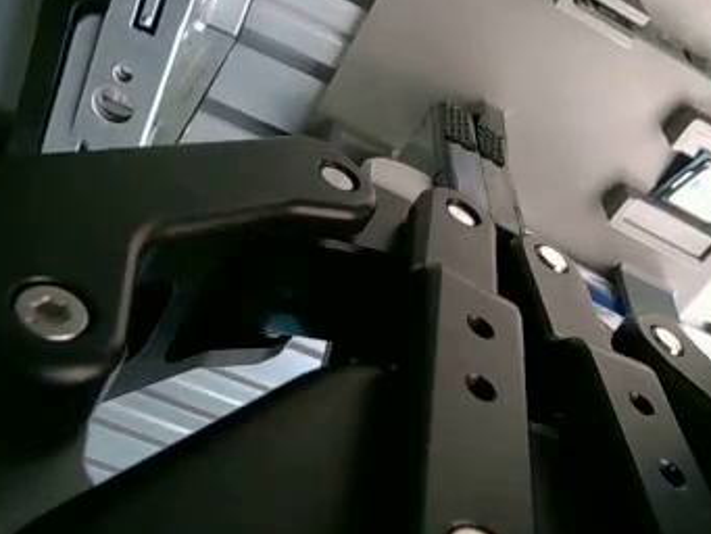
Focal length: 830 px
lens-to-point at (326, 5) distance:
35.5 centimeters.
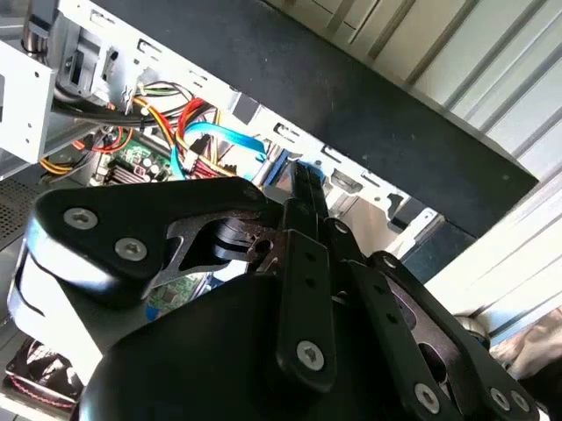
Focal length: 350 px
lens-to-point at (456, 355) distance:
9.4 centimeters.
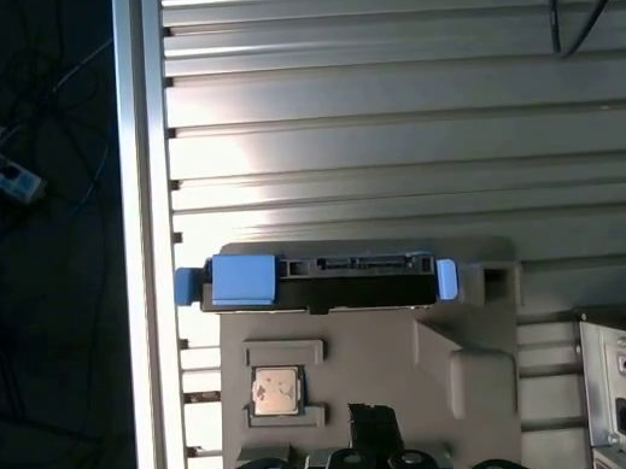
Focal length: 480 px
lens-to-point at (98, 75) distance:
123.8 centimeters.
